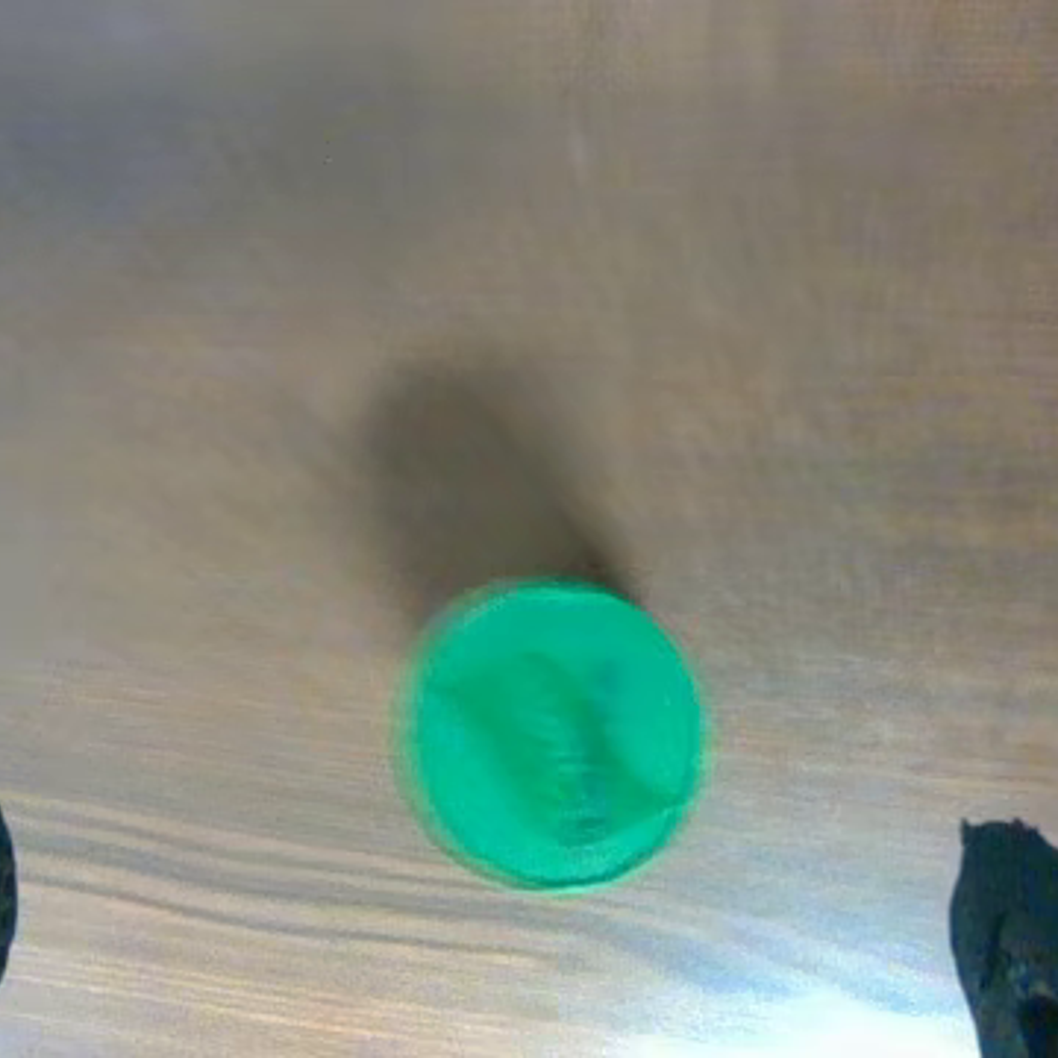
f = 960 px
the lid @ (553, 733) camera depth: 0.204 metres
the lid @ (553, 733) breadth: 0.067 metres
